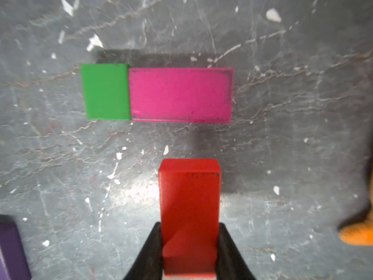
the green square @ (106, 91) vs the red block @ (190, 206) farther - The green square
pixel (341, 226) distance to camera - 4.4 inches
the magenta rectangle @ (181, 94) depth from viewpoint - 3.6 inches
measured depth of pixel (276, 138) - 4.1 inches
straight-line distance the red block @ (190, 206) to the green square @ (106, 91) - 3.1 inches
camera-to-pixel (73, 28) distance - 4.2 inches
